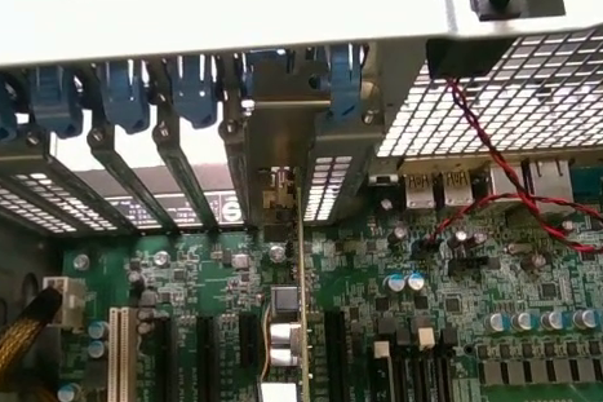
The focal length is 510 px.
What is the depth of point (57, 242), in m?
0.259
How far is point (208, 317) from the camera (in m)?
0.247
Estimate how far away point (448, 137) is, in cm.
20.4
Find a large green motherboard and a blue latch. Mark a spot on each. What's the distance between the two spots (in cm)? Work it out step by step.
Large green motherboard: at (518, 348), depth ≈ 23.6 cm
Blue latch: at (56, 109), depth ≈ 14.4 cm
Difference across the image ≈ 20.2 cm
Depth difference = 23.6 - 14.4 = 9.2 cm
Straight-line distance = sqrt(difference across the image^2 + depth difference^2) = sqrt(20.2^2 + 9.2^2) = 22.2 cm
